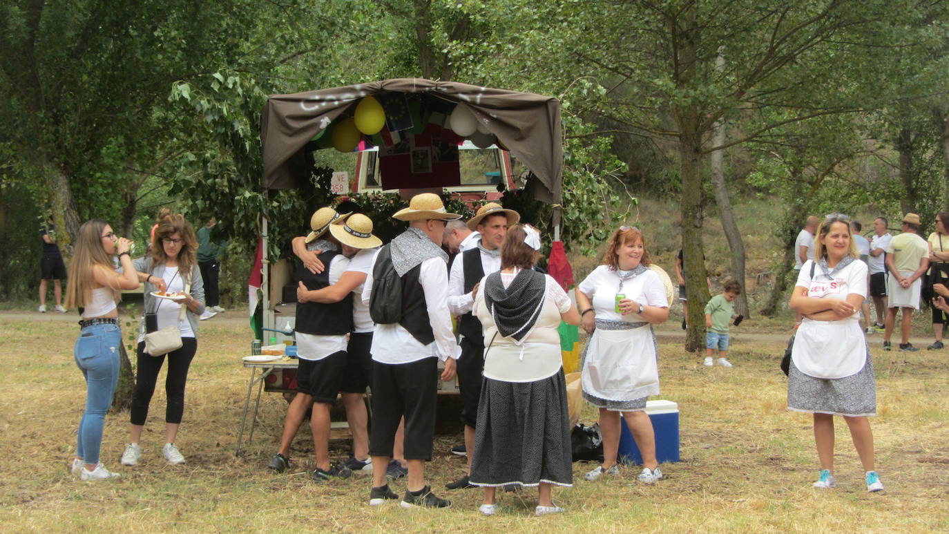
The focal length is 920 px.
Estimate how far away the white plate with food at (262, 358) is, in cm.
636.3
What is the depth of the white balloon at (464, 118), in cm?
745.7
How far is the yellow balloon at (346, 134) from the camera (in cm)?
760.2
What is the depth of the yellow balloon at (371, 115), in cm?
712.5
